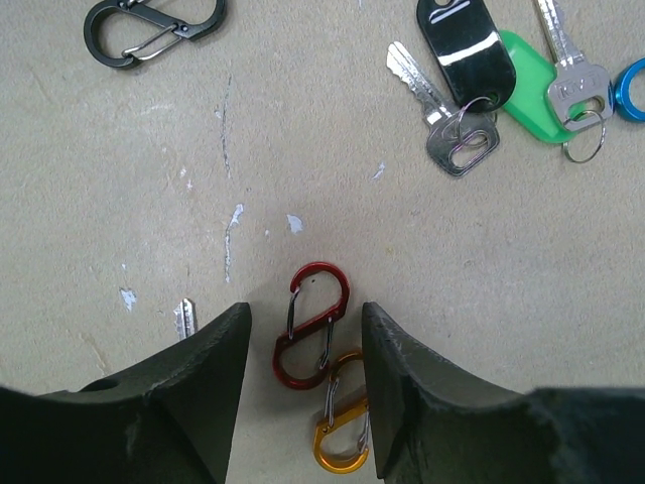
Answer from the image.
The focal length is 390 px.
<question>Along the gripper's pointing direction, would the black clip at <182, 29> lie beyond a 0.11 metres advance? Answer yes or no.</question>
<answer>no</answer>
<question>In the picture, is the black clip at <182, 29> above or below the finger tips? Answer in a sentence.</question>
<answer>In the picture, the black clip at <182, 29> is above the finger tips.</answer>
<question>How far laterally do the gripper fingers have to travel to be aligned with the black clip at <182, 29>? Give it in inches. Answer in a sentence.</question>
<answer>Compared with the fingertips, the black clip at <182, 29> sits off to the side by 1.6 inches to the left.</answer>
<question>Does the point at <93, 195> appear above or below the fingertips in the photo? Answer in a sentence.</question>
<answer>In the photo, the point at <93, 195> is above the fingertips.</answer>
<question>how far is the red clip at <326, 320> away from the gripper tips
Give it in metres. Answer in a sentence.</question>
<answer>Measured at the fingertips, my distance to the red clip at <326, 320> is 0.009 metres.</answer>
